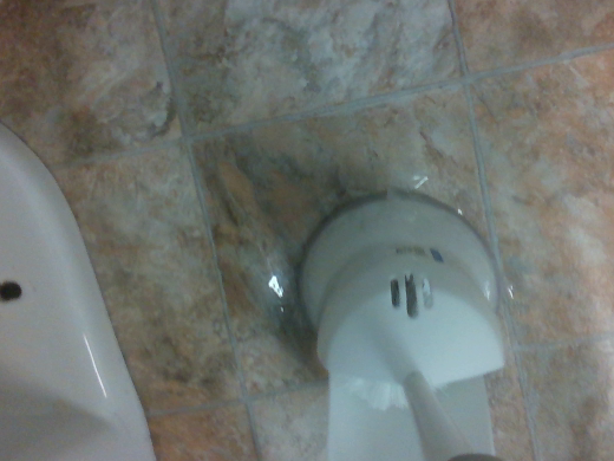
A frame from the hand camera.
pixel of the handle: column 431, row 420
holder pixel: column 402, row 286
